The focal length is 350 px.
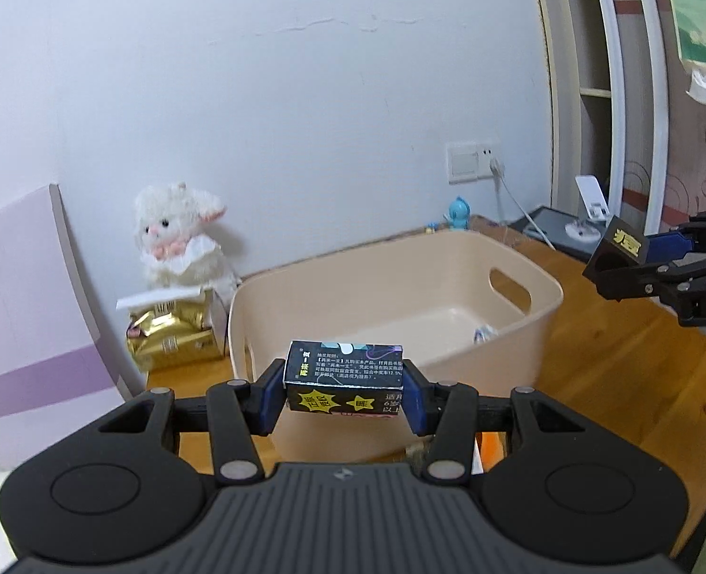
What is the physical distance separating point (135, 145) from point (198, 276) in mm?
260

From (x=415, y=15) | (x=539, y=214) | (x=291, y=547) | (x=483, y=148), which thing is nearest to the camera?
(x=291, y=547)

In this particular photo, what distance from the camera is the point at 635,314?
38.7 centimetres

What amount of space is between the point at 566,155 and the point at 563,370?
2.542ft

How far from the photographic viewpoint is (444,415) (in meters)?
0.08

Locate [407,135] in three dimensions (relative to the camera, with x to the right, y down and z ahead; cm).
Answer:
(11.1, -30.2, 65.8)

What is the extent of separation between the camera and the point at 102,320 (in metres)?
0.56

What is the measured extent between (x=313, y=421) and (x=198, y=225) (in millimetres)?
386

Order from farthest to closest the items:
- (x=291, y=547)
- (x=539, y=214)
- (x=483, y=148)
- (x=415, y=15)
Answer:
(x=539, y=214), (x=483, y=148), (x=415, y=15), (x=291, y=547)

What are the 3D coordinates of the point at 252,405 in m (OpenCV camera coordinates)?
(-0.031, 0.036, 0.101)

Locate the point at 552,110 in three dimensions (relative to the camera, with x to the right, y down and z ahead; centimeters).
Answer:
(55.1, -48.0, 76.9)

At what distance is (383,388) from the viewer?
0.13 m

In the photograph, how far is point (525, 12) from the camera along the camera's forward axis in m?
0.62

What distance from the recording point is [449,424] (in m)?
0.08

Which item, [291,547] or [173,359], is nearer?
[291,547]

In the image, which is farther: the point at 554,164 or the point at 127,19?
the point at 554,164

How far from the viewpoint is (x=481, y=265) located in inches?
15.92

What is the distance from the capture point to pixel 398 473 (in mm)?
60

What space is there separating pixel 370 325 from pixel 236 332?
18.5cm

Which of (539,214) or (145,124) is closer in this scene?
(145,124)

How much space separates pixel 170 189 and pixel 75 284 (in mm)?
244

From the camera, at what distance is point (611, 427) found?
25.7 cm

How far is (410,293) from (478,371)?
196 mm
